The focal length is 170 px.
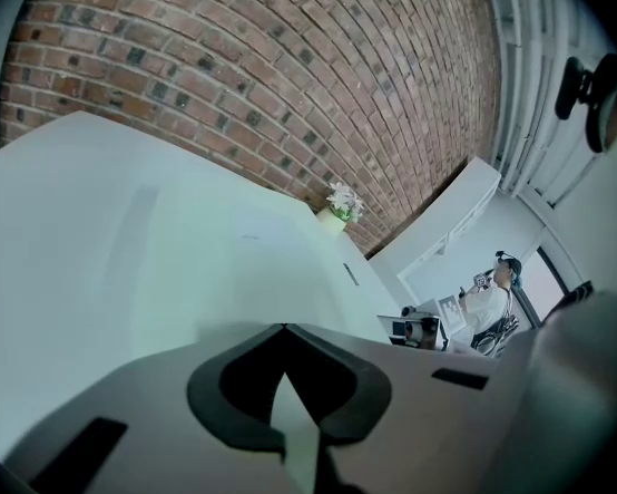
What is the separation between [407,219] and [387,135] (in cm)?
87.5

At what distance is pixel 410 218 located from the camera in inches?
51.20

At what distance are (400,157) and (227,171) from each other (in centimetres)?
81.1

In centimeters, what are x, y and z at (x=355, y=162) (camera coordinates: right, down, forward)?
(20.8, -35.7, 66.4)

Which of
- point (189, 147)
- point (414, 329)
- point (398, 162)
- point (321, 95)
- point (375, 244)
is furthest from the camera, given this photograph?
point (375, 244)

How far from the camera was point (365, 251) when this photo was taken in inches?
55.69

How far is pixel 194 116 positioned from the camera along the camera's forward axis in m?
0.304

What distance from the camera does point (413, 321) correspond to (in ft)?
0.705

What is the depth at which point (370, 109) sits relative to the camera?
1.639 feet

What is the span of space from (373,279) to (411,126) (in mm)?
730

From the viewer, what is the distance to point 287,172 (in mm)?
568

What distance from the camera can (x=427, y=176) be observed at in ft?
3.227

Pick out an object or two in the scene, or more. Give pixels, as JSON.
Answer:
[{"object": "seated person", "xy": [490, 297]}, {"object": "cover", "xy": [212, 255]}]

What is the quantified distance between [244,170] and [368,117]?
495 mm

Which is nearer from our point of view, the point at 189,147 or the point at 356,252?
the point at 189,147

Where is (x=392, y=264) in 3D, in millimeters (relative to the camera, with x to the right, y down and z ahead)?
(658, 141, 1265)

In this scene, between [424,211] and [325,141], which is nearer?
[325,141]

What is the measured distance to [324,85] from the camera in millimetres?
384
